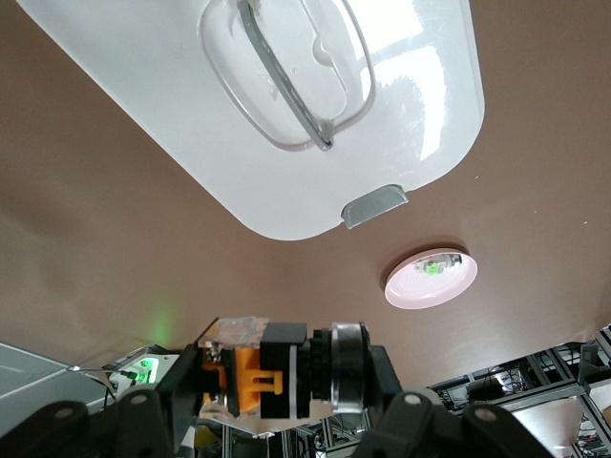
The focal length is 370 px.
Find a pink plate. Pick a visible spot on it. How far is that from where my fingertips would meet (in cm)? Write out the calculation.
Where the fingertips would meet: at (285, 372), depth ≈ 16.4 cm
Pink plate: at (421, 283), depth ≈ 72.8 cm
Forward = object depth − fingertip depth = 72.8 − 16.4 = 56.4 cm
Right of the fingertips ≈ 23.3 cm
Down from the fingertips ≈ 3.8 cm
Straight-line distance = √(forward² + right² + down²) = √(56.4² + 23.3² + 3.8²) = 61.1 cm
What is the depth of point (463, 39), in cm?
24.9
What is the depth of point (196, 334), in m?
0.771
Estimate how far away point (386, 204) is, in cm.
34.7
